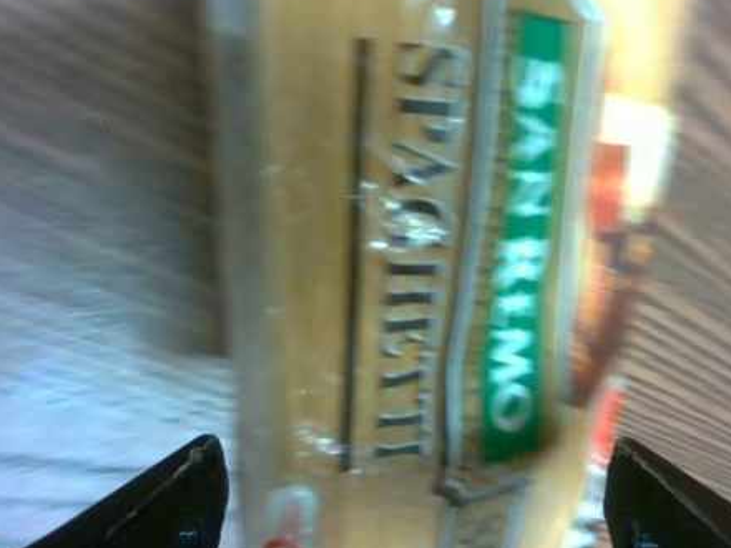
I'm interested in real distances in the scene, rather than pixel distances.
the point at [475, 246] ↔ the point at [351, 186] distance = 2.5 cm
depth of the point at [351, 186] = 9.5 cm
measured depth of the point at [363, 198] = 9.5 cm
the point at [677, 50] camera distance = 11.9 cm
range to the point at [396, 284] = 9.7 cm
